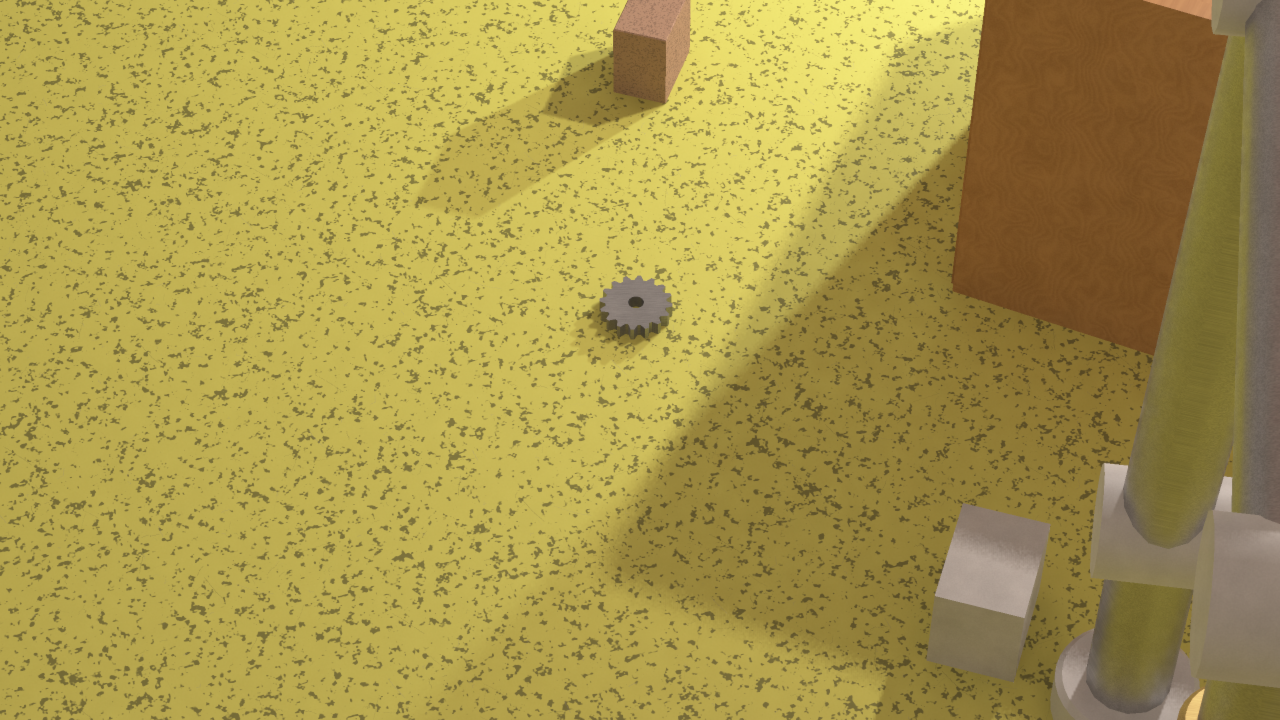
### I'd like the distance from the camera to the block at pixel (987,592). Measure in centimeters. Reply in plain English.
In camera coordinates, the block at pixel (987,592) has a depth of 182 centimeters.

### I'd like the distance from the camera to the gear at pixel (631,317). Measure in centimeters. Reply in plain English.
In camera coordinates, the gear at pixel (631,317) has a depth of 205 centimeters.

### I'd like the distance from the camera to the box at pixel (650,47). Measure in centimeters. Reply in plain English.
In camera coordinates, the box at pixel (650,47) has a depth of 217 centimeters.

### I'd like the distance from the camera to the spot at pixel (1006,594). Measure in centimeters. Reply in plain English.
In camera coordinates, the spot at pixel (1006,594) has a depth of 182 centimeters.

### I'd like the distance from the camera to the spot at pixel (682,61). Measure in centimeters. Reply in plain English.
In camera coordinates, the spot at pixel (682,61) has a depth of 223 centimeters.

